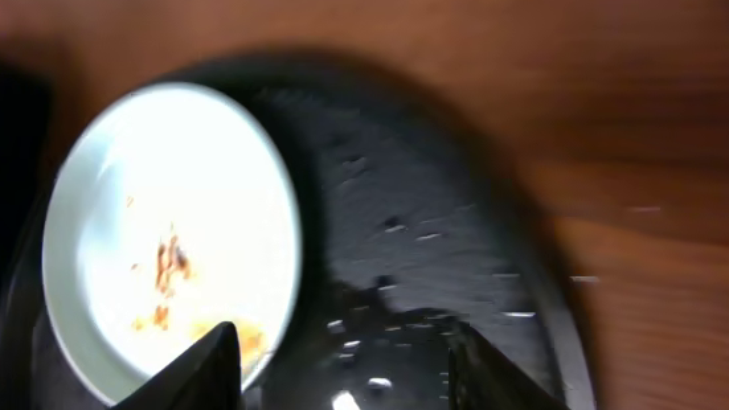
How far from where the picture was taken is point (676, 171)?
0.174 metres

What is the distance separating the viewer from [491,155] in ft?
0.646

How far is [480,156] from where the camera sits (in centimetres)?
19.8

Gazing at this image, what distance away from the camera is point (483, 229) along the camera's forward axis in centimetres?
18.7

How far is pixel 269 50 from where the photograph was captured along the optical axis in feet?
0.792

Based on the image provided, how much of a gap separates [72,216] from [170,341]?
0.378 ft

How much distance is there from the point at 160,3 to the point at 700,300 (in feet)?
1.073

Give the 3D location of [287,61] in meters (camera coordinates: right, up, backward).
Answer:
(-0.043, 0.080, -0.236)

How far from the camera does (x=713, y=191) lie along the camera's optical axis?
17.0cm

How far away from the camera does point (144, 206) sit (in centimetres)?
25.4

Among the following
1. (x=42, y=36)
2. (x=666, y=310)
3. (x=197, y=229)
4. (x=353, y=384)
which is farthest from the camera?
(x=42, y=36)

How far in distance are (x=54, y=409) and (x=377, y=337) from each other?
9.04 inches

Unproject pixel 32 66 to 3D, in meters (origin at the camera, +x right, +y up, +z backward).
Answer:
(-0.253, 0.105, -0.309)

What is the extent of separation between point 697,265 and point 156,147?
0.879ft

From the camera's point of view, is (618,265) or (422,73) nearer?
(618,265)

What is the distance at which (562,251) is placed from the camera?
0.184 metres

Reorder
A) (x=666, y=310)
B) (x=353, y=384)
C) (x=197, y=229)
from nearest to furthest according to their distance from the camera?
(x=666, y=310)
(x=353, y=384)
(x=197, y=229)

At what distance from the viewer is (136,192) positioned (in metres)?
0.256

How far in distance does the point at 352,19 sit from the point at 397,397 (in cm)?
19.0

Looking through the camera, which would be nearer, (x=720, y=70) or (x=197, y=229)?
(x=720, y=70)

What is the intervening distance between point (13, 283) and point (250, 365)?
19.8 centimetres

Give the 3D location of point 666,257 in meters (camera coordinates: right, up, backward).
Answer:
(0.117, -0.020, -0.173)
